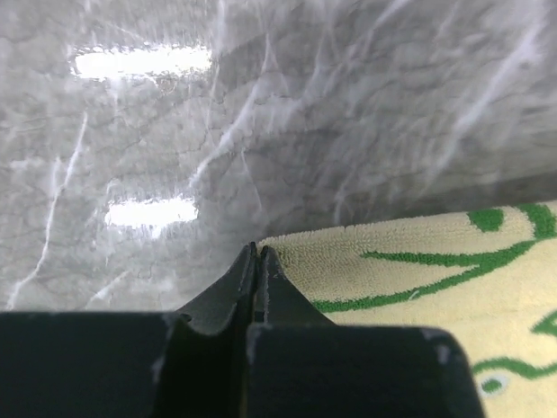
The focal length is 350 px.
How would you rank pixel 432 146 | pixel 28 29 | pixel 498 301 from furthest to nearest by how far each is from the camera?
pixel 498 301
pixel 432 146
pixel 28 29

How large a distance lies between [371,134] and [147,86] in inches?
3.64

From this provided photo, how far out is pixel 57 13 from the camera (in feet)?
0.41

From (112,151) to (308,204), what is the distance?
0.281 feet

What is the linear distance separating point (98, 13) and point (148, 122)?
0.134 ft

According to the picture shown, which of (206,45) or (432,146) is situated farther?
(432,146)

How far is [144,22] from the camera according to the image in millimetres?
127

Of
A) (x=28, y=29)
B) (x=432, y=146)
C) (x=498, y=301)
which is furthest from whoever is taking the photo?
(x=498, y=301)

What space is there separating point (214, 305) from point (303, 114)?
0.09m

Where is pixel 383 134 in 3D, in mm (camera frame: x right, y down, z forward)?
(45, -32, 150)

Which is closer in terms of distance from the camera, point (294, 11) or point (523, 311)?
point (294, 11)

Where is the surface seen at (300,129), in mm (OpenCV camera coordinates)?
(9, -33, 147)

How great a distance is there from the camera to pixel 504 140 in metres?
0.16

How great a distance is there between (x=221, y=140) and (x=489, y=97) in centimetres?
11.4

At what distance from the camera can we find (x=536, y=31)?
0.14 meters

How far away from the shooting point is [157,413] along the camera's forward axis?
0.110 feet

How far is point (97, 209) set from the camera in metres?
0.15

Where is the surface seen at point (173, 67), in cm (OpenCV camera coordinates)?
(-4.0, -5.4, 13.4)

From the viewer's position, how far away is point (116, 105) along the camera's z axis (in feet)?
0.45

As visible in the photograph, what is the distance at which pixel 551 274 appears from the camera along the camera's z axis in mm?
173

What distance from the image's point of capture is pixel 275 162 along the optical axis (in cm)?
15.1

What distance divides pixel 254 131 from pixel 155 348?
0.12 meters
